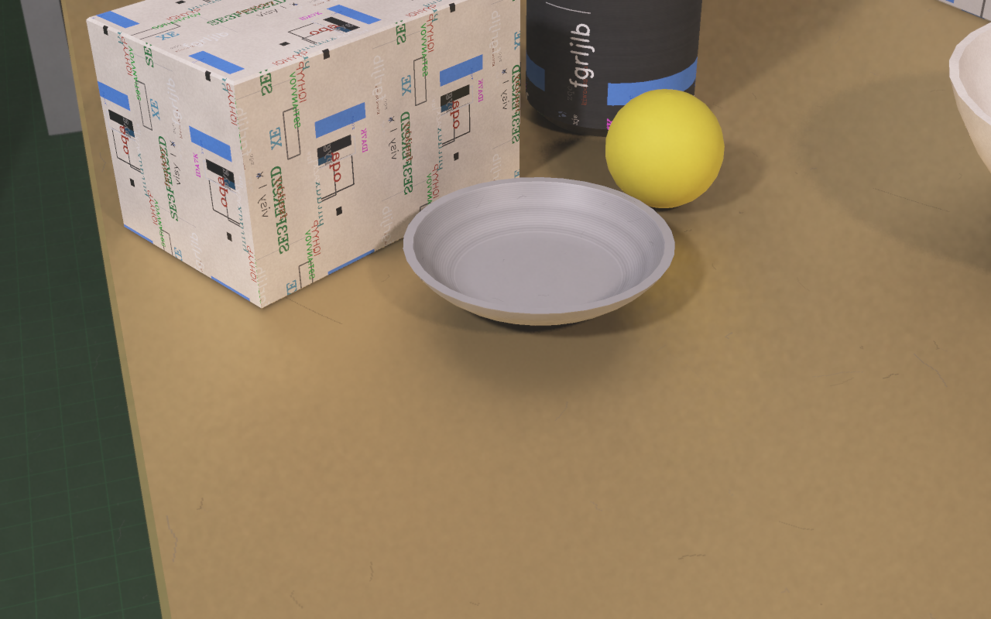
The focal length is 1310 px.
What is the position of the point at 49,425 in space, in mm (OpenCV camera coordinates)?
(-548, 142, 1608)

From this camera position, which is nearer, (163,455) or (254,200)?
(163,455)

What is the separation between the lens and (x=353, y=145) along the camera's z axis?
15.66 inches

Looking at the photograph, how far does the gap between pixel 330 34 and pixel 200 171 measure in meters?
0.06

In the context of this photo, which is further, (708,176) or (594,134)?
(594,134)

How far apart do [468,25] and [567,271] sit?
0.278 ft

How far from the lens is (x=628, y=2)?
0.46 meters

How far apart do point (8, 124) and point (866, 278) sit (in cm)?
219.2

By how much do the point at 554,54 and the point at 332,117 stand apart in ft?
0.40

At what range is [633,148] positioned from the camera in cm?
42.6

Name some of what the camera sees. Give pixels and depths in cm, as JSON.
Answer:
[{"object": "box", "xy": [301, 125], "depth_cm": 37.9}]

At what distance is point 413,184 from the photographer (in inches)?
16.73

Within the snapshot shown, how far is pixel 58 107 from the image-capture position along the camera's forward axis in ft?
7.45

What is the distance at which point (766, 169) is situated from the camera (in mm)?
472

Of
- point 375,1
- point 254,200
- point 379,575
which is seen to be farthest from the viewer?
point 375,1

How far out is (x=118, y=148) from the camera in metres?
0.42

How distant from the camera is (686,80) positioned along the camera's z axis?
1.610 ft

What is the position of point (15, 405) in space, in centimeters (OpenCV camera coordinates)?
(-60.3, 12.1, 164.1)
